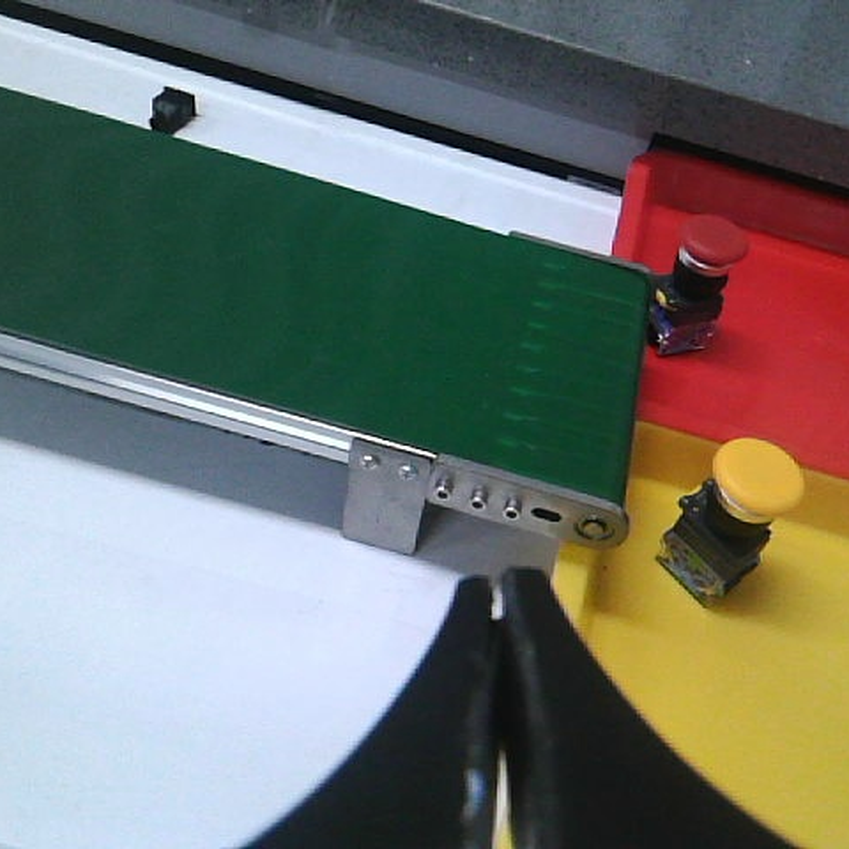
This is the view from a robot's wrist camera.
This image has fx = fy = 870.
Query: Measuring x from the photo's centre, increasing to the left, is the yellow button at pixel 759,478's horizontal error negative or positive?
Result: Negative.
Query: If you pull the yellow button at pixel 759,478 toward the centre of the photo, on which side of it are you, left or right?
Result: Left.
